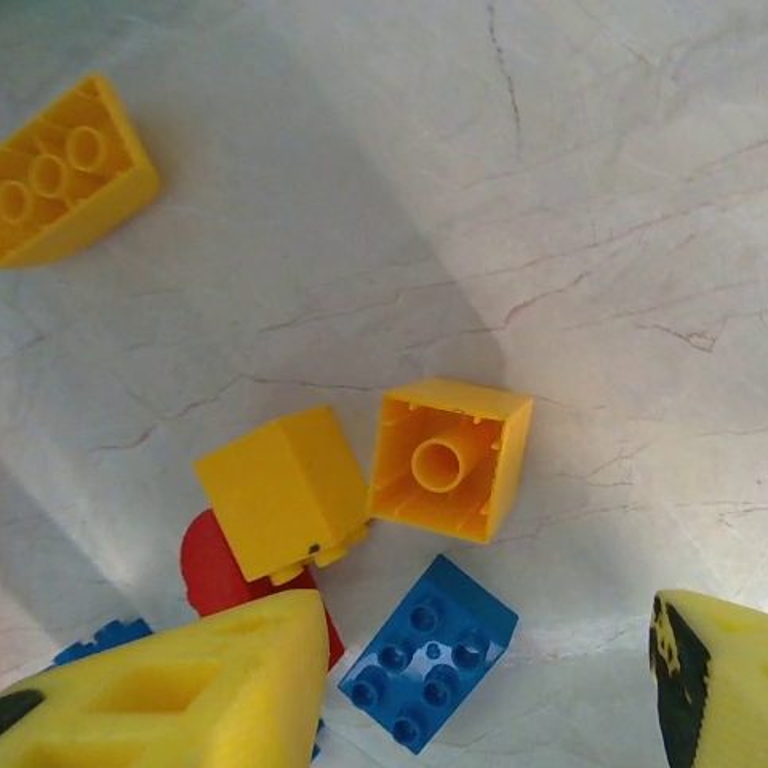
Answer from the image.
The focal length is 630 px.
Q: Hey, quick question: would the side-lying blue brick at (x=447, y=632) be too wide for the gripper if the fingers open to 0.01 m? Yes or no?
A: Yes
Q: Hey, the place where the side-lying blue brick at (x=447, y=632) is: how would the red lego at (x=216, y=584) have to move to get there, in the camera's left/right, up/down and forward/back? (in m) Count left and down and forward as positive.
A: -0.067, +0.013, -0.003
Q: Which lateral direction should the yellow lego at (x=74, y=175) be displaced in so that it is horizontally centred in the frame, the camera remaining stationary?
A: right
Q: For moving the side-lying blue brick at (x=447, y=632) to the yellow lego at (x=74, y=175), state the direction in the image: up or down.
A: up
